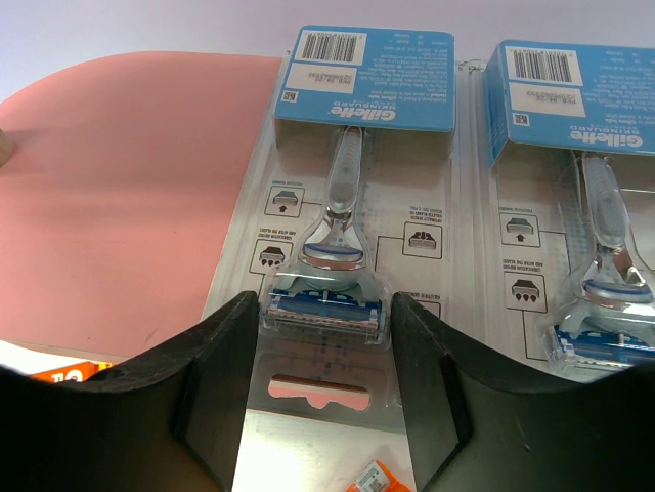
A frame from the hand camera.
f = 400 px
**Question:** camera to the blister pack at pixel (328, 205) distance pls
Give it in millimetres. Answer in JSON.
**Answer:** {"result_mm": 163}

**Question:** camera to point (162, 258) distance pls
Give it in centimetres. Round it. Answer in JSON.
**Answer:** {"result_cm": 17}

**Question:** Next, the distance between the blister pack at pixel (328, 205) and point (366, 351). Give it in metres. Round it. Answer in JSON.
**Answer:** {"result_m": 0.06}

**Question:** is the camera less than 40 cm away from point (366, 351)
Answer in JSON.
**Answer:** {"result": true}

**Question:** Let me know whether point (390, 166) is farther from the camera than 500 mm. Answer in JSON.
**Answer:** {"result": false}

